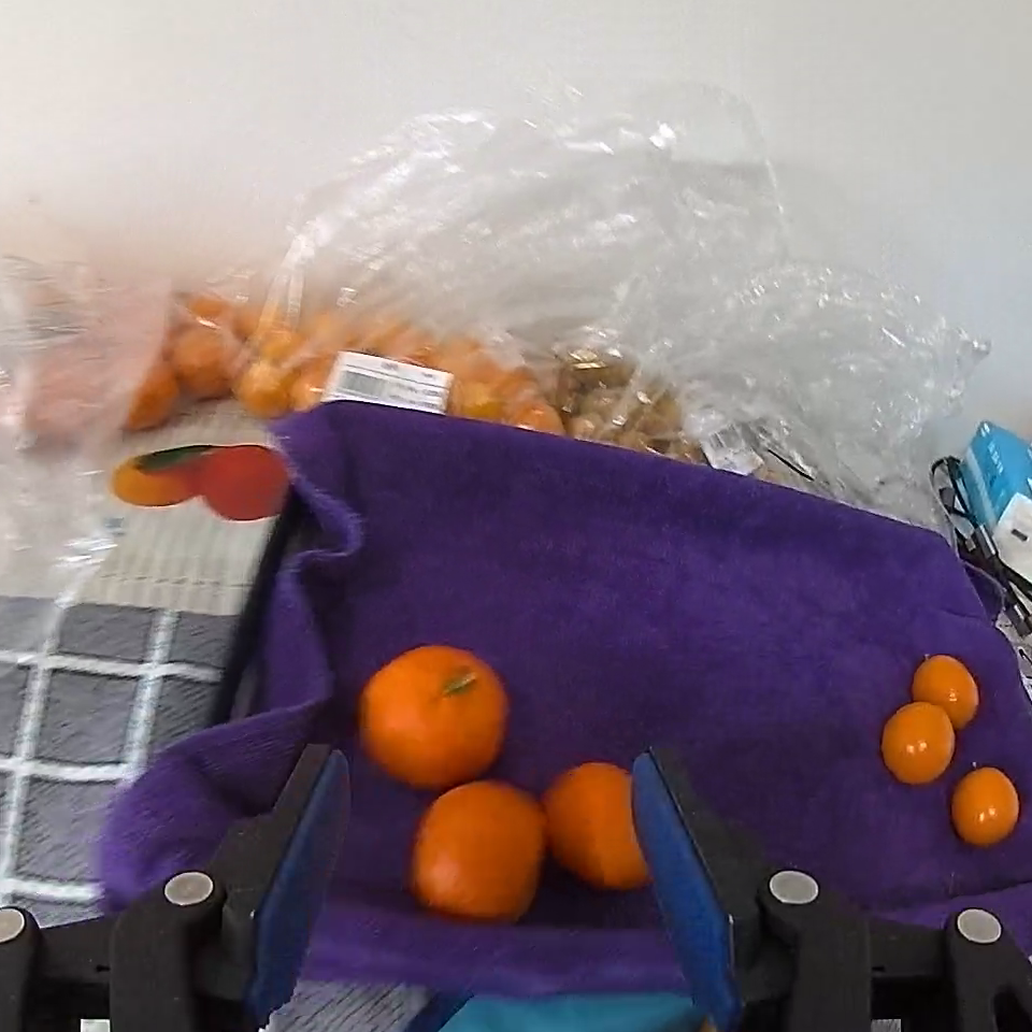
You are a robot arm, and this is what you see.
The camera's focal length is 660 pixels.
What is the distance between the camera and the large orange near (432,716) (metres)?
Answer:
That's 0.176 metres.
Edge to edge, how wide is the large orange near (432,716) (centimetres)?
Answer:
Probably around 4.2 centimetres.
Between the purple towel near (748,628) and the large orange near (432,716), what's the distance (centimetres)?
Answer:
Best guess: 15.8 centimetres.
